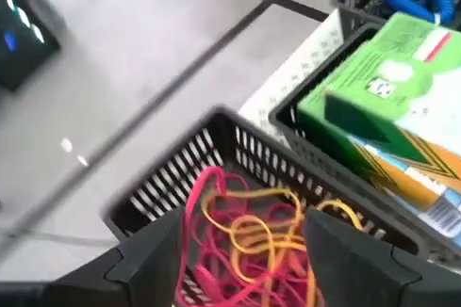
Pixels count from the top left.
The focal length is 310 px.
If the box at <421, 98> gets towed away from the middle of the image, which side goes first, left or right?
right
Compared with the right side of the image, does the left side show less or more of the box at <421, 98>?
less
